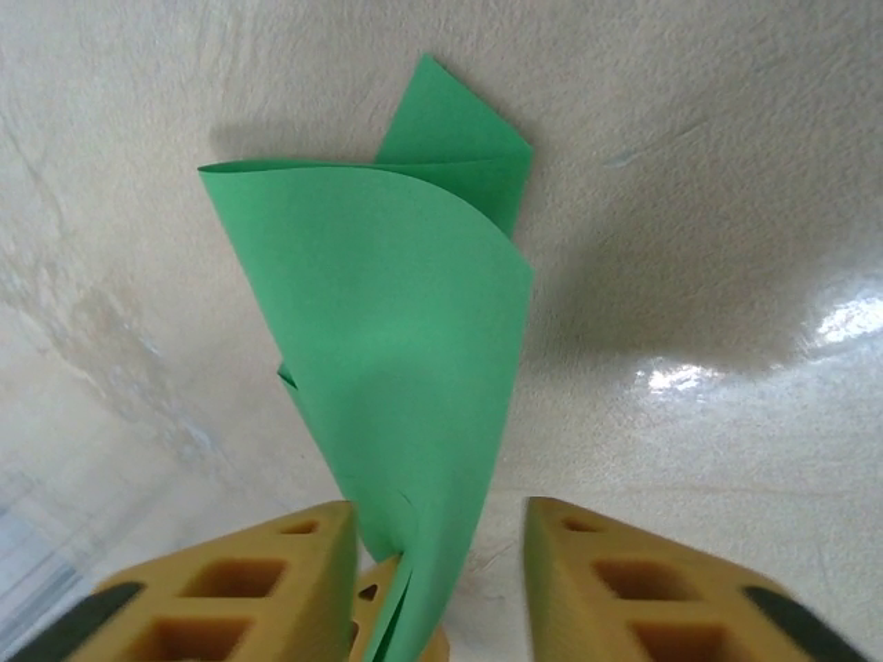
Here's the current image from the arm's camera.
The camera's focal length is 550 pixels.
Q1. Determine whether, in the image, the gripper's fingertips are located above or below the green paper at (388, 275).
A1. The gripper's fingertips appear below the green paper at (388, 275) in the image.

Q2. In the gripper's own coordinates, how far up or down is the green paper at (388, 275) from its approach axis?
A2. 0.036 m up relative to the gripper axis.

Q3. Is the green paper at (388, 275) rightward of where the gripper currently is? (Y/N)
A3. N

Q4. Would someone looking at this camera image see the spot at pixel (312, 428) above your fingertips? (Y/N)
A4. Y.

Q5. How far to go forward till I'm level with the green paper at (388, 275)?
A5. 0.025 m.

